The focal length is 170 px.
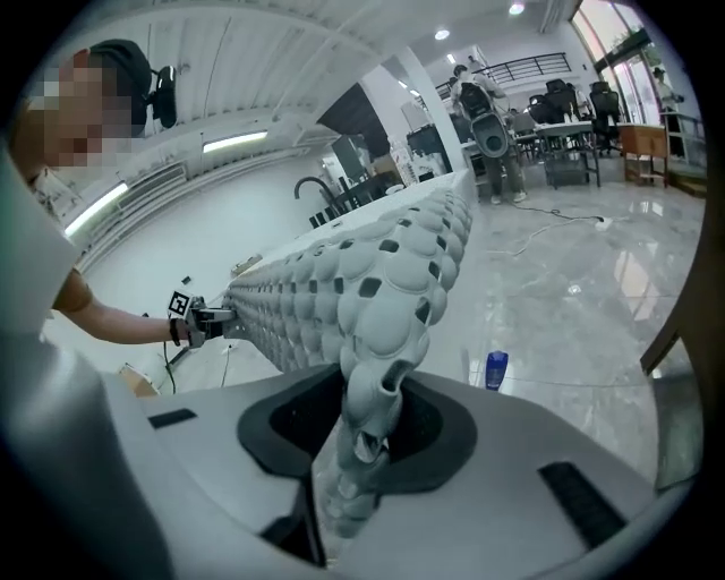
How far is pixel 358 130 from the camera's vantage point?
3.210 metres

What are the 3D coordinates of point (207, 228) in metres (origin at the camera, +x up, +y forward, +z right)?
(1.113, 2.686, -3.109)

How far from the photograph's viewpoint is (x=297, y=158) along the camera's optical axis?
12.838 ft

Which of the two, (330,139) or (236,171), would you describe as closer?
(236,171)

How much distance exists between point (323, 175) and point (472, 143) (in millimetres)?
4145

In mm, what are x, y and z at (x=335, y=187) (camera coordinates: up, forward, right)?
(2871, 4719, -777)

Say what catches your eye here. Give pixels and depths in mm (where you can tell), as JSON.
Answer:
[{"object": "mat", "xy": [381, 282]}, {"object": "blue bottle", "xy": [494, 368], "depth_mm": 336}]

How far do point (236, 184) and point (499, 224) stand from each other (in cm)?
466.6

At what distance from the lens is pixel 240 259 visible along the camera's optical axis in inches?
125.14

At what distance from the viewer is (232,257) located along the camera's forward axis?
10.046 feet

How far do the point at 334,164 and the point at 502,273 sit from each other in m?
5.632

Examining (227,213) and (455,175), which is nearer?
(455,175)

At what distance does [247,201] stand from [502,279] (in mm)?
4482

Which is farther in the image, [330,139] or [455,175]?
[330,139]

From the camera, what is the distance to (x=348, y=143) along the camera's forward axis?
2.846m

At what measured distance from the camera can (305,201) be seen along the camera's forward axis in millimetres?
4165

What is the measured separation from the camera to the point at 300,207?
409.0 cm

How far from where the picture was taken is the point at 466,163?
73.49 inches
